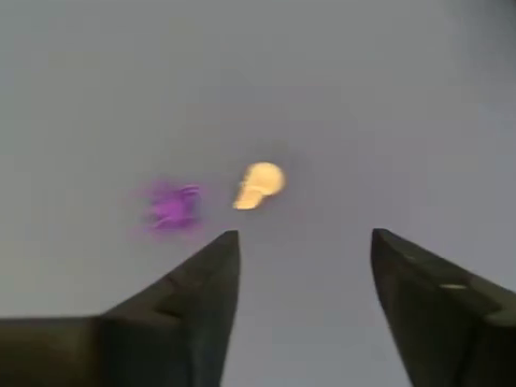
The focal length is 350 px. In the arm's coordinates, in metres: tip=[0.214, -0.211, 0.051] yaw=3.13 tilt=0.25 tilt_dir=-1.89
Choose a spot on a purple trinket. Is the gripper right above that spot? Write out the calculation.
Purple trinket: at (174, 204)
Where the gripper would land: (284, 216)
Offset right in the picture ~ -0.051 m
Offset up in the picture ~ 0.006 m
Picture right, in the arm's axes = (cos(yaw), sin(yaw)) = (cos(3.13), sin(3.13)) = (-1.000, 0.012)
Picture up, in the arm's axes = (-sin(yaw), cos(yaw)) = (-0.012, -1.000)
Move = offset right * picture right + offset up * picture up = -0.051 * (-1.000, 0.012) + 0.006 * (-0.012, -1.000) = (0.051, -0.007) m
Target = tip + move = (0.214, -0.211) + (0.051, -0.007) = (0.265, -0.218) m
Length of the move = sqrt(0.051**2 + (-0.007)**2) = 0.051 m
Lined up (within 0.02 m)? 0.051 >= 0.02, so no
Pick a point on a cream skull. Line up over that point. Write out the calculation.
Cream skull: at (262, 184)
Where the gripper would land: (284, 216)
Offset right in the picture ~ -0.010 m
Offset up in the picture ~ 0.016 m
Picture right, in the arm's axes = (cos(yaw), sin(yaw)) = (cos(3.13), sin(3.13)) = (-1.000, 0.012)
Picture up, in the arm's axes = (-sin(yaw), cos(yaw)) = (-0.012, -1.000)
Move = offset right * picture right + offset up * picture up = -0.010 * (-1.000, 0.012) + 0.016 * (-0.012, -1.000) = (0.010, -0.016) m
Target = tip + move = (0.214, -0.211) + (0.010, -0.016) = (0.224, -0.227) m
Length of the move = sqrt(0.010**2 + (-0.016)**2) = 0.019 m
Lined up before the move (within 0.02 m)? 0.019 < 0.02, so yes
